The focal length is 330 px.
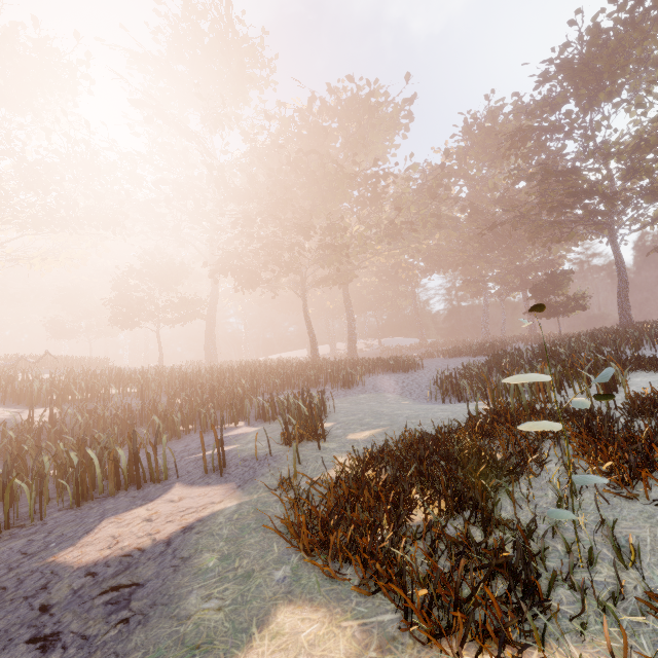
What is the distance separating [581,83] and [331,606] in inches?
1504

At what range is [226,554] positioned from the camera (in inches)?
155

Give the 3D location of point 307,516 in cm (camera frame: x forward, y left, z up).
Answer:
(447, 29, -255)

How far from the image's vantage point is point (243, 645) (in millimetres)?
2627

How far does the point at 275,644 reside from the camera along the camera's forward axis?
260 cm

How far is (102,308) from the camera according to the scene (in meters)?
49.9

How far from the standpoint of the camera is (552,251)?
163ft

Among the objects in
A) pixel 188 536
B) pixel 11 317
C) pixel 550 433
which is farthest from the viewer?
pixel 11 317

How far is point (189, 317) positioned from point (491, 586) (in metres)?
39.3

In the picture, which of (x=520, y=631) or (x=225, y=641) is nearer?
(x=520, y=631)

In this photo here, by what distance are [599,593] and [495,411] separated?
5701 millimetres

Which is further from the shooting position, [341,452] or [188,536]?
[341,452]

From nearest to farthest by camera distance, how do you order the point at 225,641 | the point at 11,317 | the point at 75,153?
the point at 225,641, the point at 75,153, the point at 11,317

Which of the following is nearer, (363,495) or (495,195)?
(363,495)

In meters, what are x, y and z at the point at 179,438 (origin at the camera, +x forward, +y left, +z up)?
(11.90, 5.41, -3.96)

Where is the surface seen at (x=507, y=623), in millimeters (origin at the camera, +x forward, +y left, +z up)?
(2275, -1234, -2037)

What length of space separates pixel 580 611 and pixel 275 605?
2518mm

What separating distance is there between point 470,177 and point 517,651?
56.3 m

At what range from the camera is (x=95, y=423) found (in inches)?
546

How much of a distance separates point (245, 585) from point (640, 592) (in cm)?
346

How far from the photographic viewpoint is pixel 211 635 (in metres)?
2.76

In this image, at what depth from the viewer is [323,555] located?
3658mm

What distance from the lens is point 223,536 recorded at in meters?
4.39
